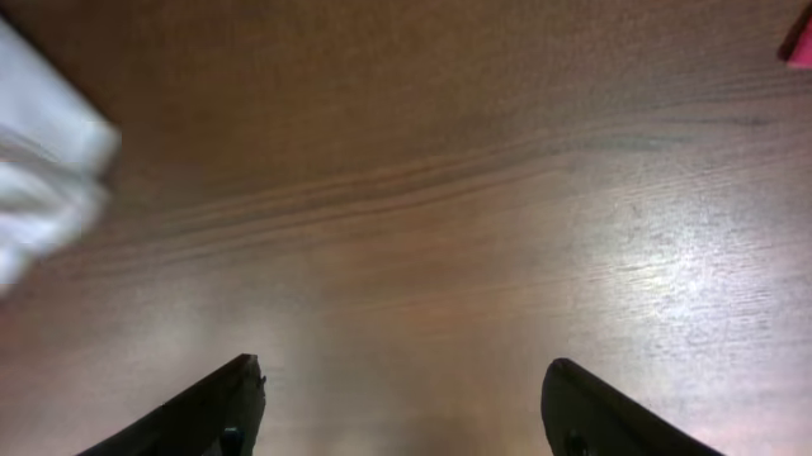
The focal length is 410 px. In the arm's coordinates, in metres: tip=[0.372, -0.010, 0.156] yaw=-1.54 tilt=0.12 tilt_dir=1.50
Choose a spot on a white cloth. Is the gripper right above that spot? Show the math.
White cloth: pixel (60, 141)
Where the gripper would land: (436, 174)
Offset right in the picture ≈ -0.247 m
Offset up in the picture ≈ 0.015 m
Picture right, in the arm's axes = (cos(yaw), sin(yaw)) = (cos(-1.54), sin(-1.54)) = (0.031, -1.000)
Picture up, in the arm's axes = (-sin(yaw), cos(yaw)) = (1.000, 0.031)
Move = offset right × picture right + offset up × picture up = -0.247 × (0.031, -1.000) + 0.015 × (1.000, 0.031) = (0.007, 0.247) m
Goal = tip + move = (0.372, -0.010) + (0.007, 0.247) = (0.379, 0.237) m
Length of the move = √(0.007² + 0.247²) = 0.247 m
Lined up (within 0.02 m)? 0.247 ≥ 0.02, so no
